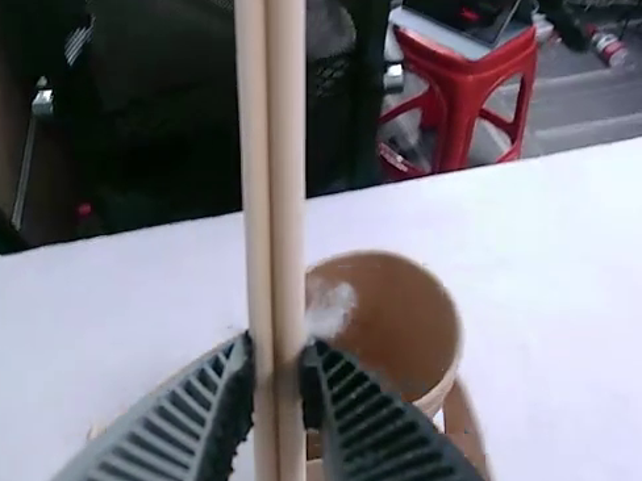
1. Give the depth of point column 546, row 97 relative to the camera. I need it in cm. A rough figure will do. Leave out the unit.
188
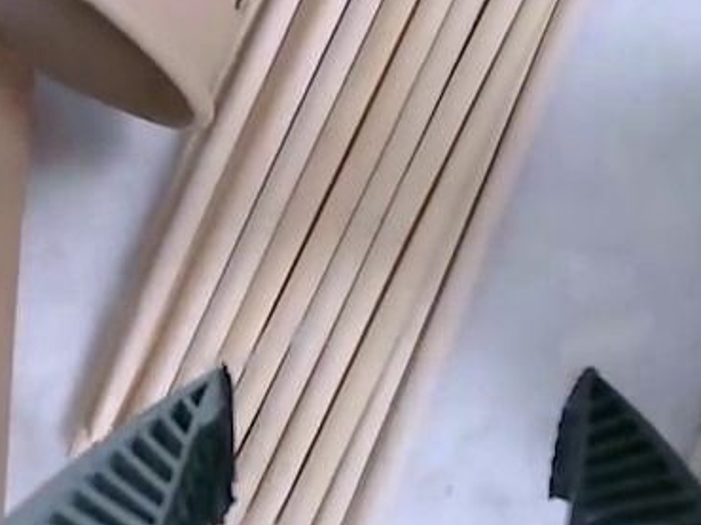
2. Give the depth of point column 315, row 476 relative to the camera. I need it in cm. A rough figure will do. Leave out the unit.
16
